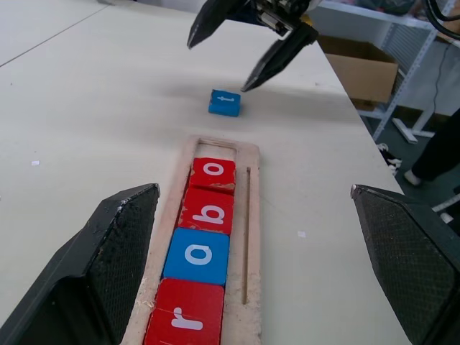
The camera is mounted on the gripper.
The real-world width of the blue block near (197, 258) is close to 3.3 centimeters.
